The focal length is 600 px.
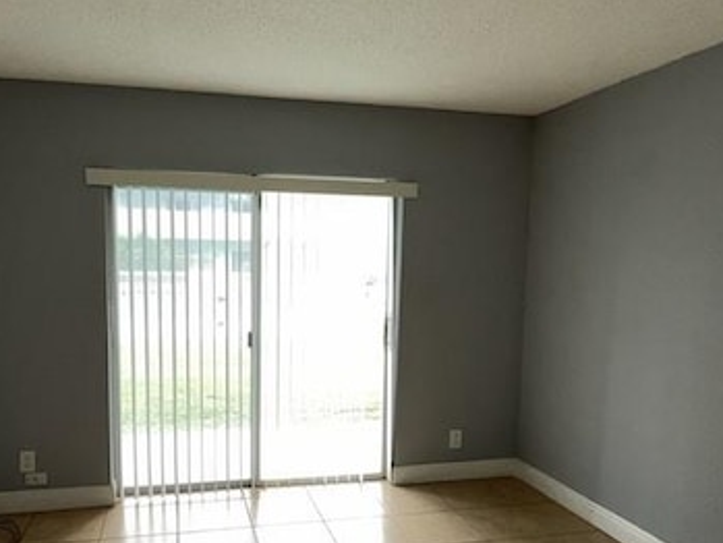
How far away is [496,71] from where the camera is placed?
303 centimetres

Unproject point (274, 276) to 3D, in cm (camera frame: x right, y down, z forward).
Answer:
(-53, 4, 351)

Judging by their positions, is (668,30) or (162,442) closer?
(668,30)

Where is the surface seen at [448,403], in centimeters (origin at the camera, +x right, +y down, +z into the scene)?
(54, 86, 384)

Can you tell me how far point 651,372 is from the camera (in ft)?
9.66

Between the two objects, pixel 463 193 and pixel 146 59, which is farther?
pixel 463 193

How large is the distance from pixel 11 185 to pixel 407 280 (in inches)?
89.5

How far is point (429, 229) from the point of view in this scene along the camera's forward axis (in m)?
3.77

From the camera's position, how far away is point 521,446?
13.0 ft

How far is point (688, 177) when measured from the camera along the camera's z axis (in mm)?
2817

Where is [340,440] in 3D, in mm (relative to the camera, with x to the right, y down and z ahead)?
(-147, 1109, 3793)

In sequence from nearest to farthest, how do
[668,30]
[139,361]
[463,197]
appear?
[668,30], [139,361], [463,197]

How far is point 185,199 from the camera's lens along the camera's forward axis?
328 cm

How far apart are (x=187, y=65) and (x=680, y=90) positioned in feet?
7.28

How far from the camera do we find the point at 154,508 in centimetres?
315

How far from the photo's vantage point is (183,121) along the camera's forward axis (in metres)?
3.28

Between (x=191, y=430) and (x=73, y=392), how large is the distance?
69 centimetres

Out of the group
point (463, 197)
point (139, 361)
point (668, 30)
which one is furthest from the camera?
point (463, 197)

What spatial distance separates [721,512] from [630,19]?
6.55ft

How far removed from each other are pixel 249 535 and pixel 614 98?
2.90 metres

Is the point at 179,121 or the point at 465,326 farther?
the point at 465,326

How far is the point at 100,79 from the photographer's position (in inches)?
120

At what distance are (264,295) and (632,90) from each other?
2.16 m
